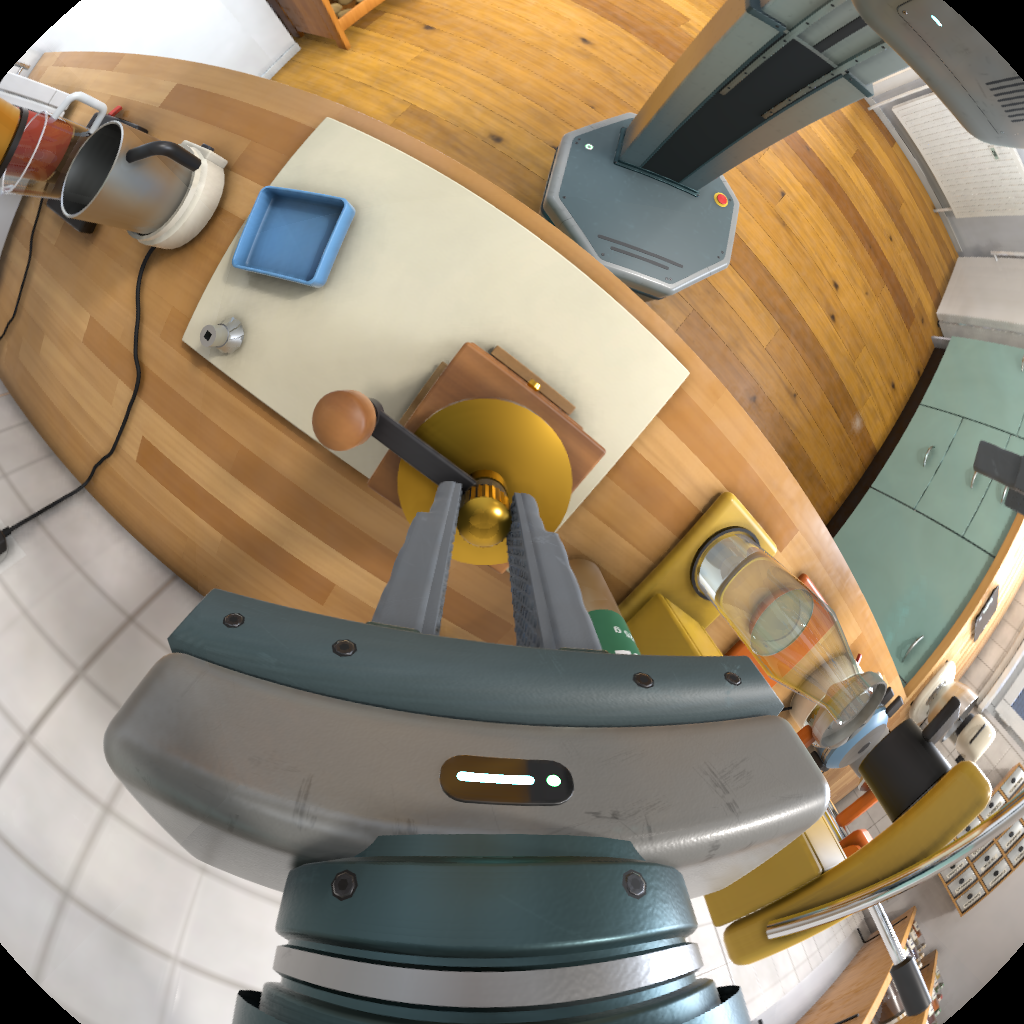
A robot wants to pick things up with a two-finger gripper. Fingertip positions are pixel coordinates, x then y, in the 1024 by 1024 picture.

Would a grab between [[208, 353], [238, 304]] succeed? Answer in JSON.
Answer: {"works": true}

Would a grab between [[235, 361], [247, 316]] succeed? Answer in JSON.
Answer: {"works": false, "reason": "slips"}

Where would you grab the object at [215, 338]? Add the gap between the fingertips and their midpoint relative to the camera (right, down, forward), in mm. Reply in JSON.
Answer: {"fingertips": [[221, 359], [230, 310]], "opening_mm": 51, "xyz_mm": [-282, -174, 301]}

